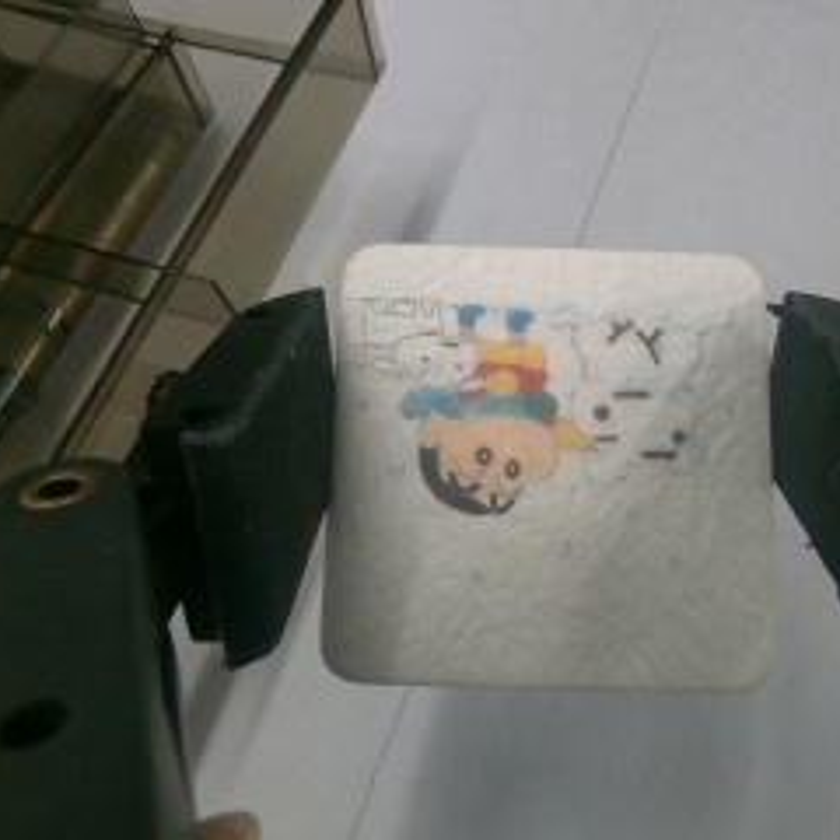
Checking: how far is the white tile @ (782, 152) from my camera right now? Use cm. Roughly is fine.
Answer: That's 22 centimeters.
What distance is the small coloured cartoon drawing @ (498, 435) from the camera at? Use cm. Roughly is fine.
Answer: The camera is 9 centimeters from the small coloured cartoon drawing @ (498, 435).
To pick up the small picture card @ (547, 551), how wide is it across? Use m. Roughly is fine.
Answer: 0.05 meters
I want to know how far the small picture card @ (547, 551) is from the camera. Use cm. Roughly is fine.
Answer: Around 9 centimeters.
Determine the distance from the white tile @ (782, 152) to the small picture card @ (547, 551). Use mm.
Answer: My estimate is 177 millimeters.
